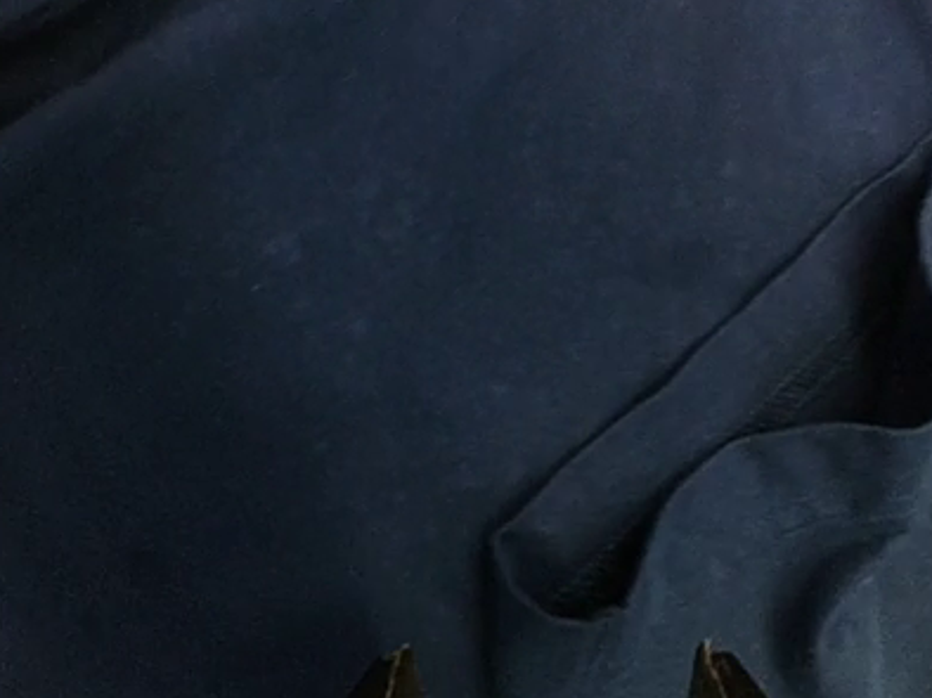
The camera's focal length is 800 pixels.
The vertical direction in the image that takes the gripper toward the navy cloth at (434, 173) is up.
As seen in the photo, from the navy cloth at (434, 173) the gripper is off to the right.
